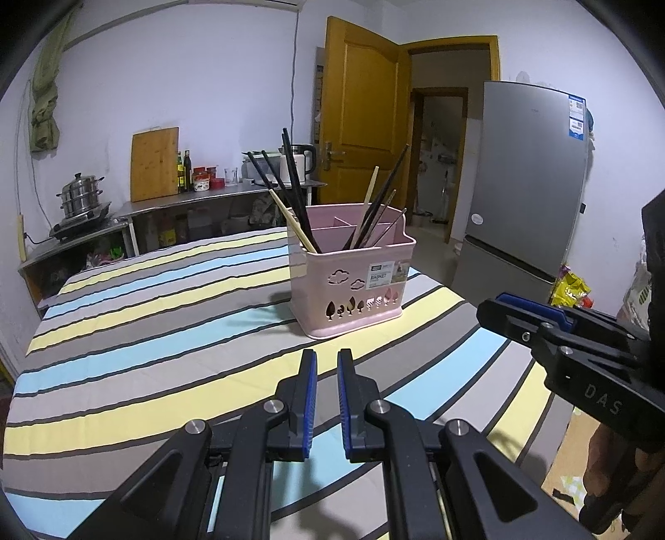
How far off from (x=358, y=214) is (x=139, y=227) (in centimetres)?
138.0

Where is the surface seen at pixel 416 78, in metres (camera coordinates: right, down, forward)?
(1.149, -2.790, 2.349)

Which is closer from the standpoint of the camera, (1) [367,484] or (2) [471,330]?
(1) [367,484]

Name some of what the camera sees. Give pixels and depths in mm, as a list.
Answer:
- grey fridge (524, 183): 739 mm
- striped tablecloth (146, 332): 286 mm

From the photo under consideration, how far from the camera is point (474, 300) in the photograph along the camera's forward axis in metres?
1.099

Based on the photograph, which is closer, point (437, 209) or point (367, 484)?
point (367, 484)

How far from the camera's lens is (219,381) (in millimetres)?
238

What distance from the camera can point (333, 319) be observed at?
1.009 feet

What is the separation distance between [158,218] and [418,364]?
5.131ft

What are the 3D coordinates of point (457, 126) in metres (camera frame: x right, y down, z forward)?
(1.802, -2.306, 2.702)

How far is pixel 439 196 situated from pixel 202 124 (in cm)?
358.9

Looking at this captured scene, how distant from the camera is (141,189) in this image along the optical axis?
1.150m

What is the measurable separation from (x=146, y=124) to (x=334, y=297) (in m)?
1.679

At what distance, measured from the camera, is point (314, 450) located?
18.1cm

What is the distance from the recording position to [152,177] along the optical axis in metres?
1.156

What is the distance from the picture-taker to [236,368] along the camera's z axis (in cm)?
25.6

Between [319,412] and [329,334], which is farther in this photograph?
[329,334]

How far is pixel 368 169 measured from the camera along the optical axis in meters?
1.710
